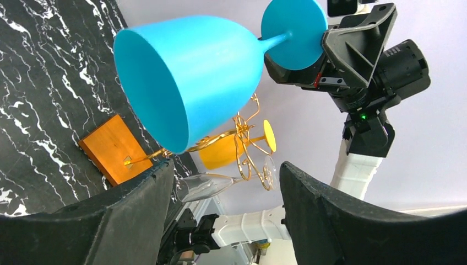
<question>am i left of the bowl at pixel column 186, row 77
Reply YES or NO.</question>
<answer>NO</answer>
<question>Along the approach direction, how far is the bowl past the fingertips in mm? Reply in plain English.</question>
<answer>15 mm.</answer>
